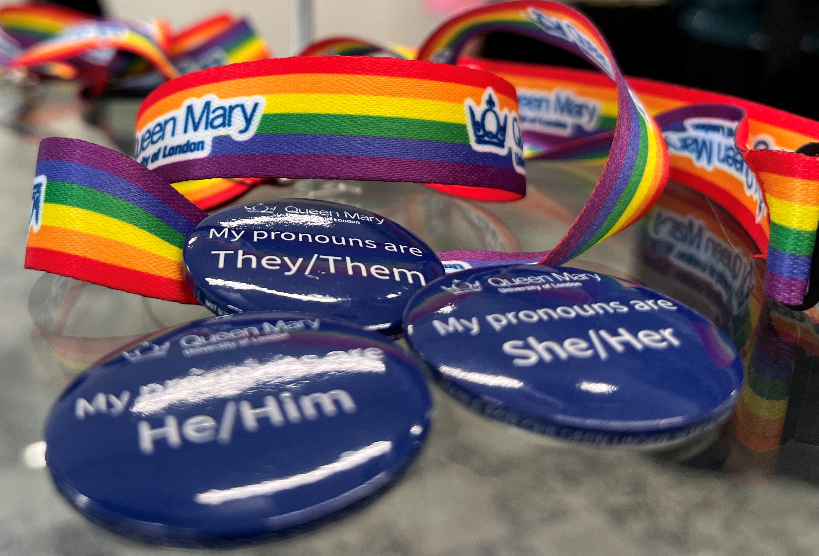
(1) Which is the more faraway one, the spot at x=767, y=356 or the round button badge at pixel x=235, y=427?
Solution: The spot at x=767, y=356
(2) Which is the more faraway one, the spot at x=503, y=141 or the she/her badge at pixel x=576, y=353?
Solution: The spot at x=503, y=141
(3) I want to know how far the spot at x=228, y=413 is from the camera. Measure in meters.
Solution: Roughly 0.125 m
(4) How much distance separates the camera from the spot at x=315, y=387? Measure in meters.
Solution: Roughly 0.129 m
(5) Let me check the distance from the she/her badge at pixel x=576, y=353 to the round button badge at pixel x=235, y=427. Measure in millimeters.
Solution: Roughly 44 mm
